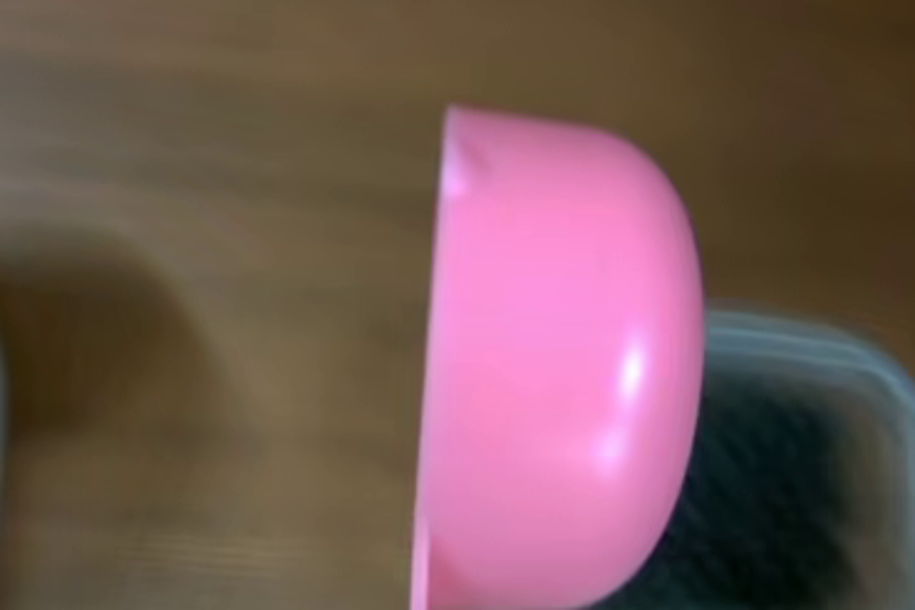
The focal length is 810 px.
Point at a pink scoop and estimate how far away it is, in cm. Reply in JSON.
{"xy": [566, 276], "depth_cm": 9.0}
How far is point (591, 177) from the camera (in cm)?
9.8
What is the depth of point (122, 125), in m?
0.328
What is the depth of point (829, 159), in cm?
35.8
